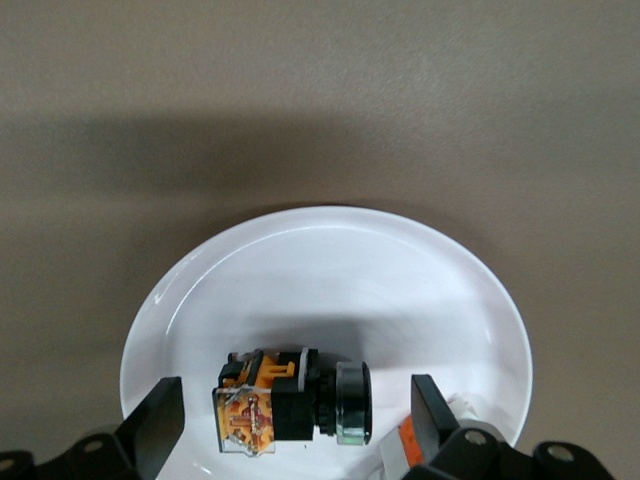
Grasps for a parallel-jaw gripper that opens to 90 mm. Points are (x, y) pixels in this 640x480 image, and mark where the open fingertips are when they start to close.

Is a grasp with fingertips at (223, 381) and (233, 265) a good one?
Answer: No

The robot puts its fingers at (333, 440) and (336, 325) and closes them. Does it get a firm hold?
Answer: Yes

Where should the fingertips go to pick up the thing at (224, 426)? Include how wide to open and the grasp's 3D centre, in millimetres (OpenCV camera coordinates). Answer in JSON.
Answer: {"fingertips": [[288, 316], [296, 456]], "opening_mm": 80, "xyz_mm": [-14, 72, 184]}

